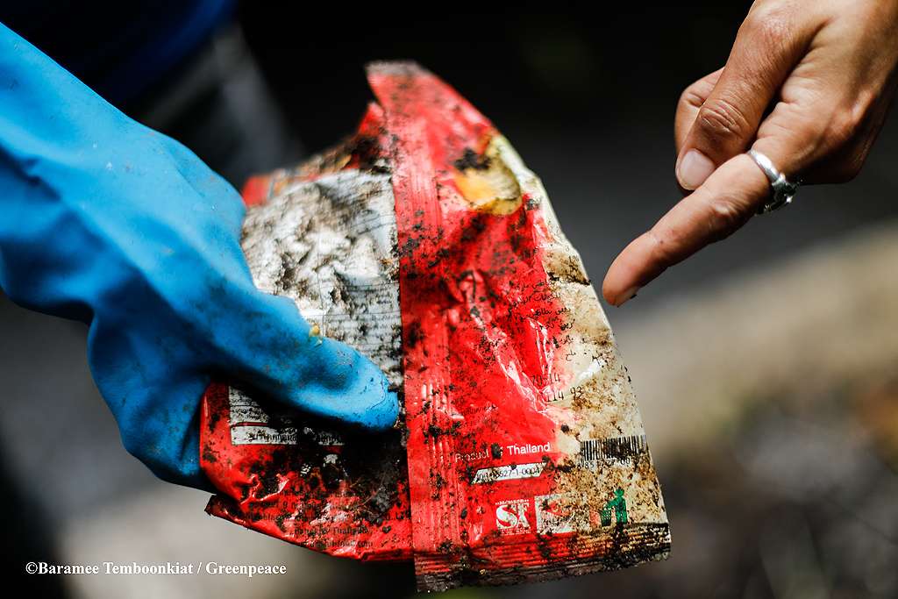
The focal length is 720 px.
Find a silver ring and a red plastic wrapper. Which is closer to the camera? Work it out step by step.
Silver ring: at (776, 184), depth ~ 22.3 cm
Red plastic wrapper: at (448, 353), depth ~ 25.0 cm
Compare the depths: 22.3 < 25.0
Closer: silver ring
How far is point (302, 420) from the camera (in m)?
0.236
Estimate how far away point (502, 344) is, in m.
0.248
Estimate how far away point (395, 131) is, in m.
0.283
